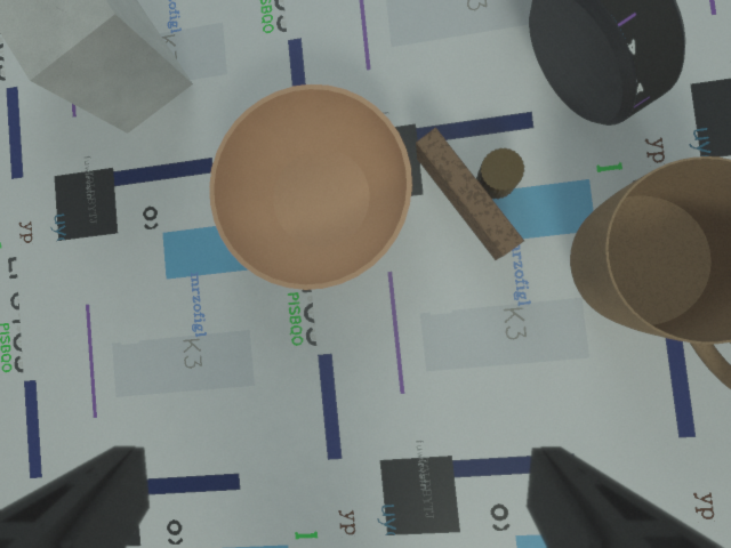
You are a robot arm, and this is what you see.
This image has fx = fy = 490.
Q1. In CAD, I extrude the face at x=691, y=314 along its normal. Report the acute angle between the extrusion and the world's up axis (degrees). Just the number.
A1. 83

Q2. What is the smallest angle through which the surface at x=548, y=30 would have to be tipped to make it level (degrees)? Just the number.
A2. 90

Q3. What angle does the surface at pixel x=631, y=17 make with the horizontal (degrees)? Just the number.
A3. 12

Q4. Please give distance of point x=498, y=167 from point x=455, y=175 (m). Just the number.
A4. 0.03

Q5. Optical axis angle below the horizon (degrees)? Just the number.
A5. 82

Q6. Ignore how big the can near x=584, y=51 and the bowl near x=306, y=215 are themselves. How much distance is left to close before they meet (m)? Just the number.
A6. 0.10

